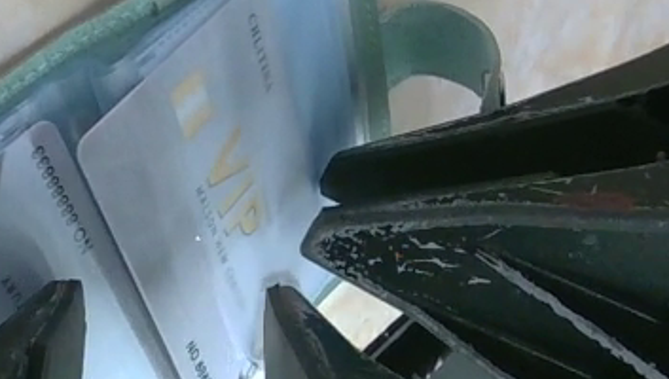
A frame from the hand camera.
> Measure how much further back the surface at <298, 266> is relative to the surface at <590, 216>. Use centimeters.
4.5 cm
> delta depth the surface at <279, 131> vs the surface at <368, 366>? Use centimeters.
7.4 cm
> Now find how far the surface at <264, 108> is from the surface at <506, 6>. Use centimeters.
10.9 cm
